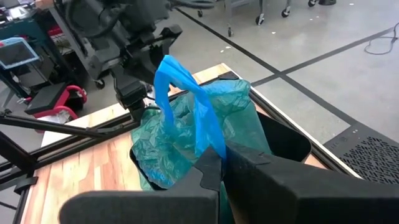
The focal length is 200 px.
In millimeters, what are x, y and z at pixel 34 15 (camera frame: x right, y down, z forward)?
(-1538, -904, 1852)

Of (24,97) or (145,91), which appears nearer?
(145,91)

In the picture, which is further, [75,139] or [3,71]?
[3,71]

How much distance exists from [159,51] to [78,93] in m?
2.130

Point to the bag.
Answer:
(187, 106)

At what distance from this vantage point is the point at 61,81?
237.5cm

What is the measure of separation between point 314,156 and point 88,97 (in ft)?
7.895

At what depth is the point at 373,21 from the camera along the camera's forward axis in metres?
2.571

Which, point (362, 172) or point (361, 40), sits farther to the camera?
point (361, 40)

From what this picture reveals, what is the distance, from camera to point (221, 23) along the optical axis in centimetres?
334.6

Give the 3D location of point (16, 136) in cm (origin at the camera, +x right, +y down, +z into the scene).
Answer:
(-180.3, 23.8, 195.5)

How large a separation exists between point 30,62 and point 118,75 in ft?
7.056

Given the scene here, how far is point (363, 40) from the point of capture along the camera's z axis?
2290 millimetres

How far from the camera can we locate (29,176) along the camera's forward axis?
23.62 inches

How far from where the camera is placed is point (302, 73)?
6.678 feet

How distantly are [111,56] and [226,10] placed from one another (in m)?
3.093

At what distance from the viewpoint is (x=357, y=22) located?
102.55 inches

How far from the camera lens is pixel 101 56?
0.869 feet
